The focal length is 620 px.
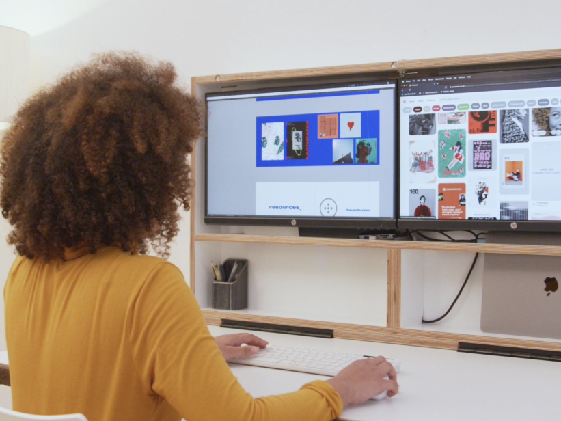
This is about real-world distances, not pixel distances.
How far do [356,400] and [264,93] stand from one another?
0.97 m

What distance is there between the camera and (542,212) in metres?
1.49

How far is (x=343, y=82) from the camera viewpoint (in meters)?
1.69

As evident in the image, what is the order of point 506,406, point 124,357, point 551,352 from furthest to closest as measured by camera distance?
point 551,352 > point 506,406 > point 124,357

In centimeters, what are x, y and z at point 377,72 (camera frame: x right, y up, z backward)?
(26, 37, -167)

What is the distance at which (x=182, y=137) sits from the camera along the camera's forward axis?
3.34 feet

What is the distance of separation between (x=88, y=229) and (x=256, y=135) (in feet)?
2.97

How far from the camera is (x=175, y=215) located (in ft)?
3.47

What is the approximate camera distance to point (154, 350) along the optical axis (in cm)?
86

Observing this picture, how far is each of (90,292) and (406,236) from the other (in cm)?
101

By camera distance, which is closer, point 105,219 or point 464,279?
point 105,219

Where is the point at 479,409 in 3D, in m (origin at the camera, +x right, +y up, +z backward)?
(0.34, -0.34, -1.09)

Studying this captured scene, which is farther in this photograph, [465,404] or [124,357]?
[465,404]

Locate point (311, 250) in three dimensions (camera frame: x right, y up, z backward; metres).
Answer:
(0.10, -0.12, -1.91)

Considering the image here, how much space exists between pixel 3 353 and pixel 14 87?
3.27ft

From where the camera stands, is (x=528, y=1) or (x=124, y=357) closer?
(x=124, y=357)

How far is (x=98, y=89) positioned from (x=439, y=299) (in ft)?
3.76

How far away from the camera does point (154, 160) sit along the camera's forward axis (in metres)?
0.96

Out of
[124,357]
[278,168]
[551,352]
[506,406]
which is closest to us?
[124,357]

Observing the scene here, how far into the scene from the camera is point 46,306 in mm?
959

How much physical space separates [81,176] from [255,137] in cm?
91

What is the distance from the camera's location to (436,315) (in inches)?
68.6

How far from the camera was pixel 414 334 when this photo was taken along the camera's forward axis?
63.0 inches
